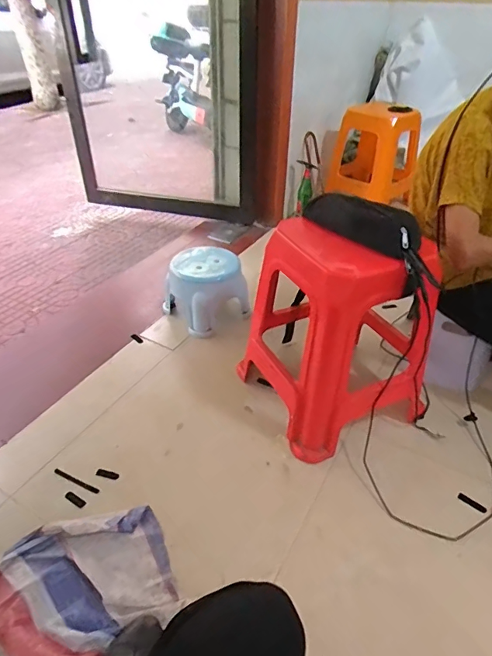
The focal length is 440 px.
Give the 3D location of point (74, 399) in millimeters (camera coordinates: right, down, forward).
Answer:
(-446, 186, 1152)

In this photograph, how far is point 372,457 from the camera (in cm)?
105.3

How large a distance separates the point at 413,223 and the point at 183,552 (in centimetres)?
83.4

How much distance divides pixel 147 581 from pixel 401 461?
24.33 inches

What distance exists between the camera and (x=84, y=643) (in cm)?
74.6

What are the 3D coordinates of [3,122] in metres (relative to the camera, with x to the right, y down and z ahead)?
(-1.150, -0.973, 2.102)

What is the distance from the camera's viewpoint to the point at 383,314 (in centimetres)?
155.2

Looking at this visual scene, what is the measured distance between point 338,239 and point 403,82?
198.4 cm

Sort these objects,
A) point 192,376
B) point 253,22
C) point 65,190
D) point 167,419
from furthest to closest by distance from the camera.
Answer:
point 65,190 > point 253,22 > point 192,376 > point 167,419

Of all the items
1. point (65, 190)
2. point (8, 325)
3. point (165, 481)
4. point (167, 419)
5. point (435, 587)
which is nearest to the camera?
point (435, 587)

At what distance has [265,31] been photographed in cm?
168.3

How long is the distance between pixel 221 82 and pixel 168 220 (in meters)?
0.613

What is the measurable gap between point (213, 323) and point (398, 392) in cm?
64.2

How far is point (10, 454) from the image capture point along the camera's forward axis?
102.0 centimetres

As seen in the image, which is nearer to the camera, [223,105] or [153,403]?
[153,403]

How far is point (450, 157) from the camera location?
0.995m

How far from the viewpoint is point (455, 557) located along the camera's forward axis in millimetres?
882

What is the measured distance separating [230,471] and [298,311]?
1.637 feet

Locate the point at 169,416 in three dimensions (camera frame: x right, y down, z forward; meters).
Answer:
(-0.198, 0.228, 1.150)

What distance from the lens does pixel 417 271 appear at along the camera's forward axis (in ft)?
2.920

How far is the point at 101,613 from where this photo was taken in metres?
0.792

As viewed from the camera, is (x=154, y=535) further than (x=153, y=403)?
No

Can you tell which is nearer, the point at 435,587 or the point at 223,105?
the point at 435,587
